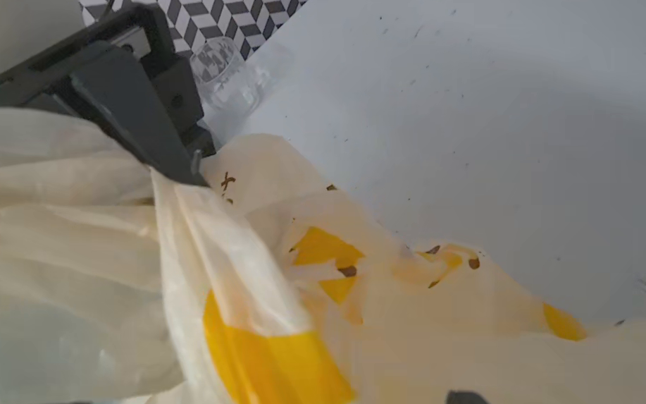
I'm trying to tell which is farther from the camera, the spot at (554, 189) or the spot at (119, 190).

The spot at (554, 189).

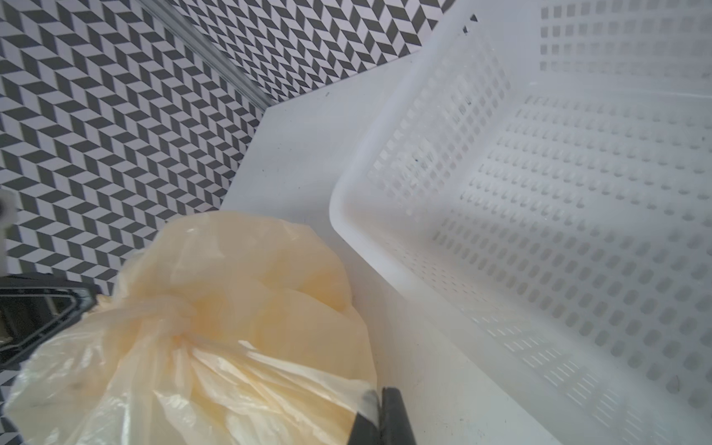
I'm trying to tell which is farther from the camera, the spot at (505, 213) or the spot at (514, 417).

The spot at (505, 213).

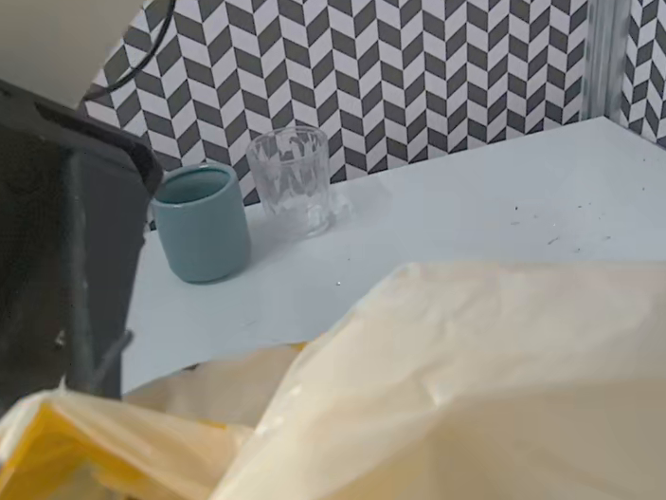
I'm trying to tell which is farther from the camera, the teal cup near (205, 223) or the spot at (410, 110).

The spot at (410, 110).

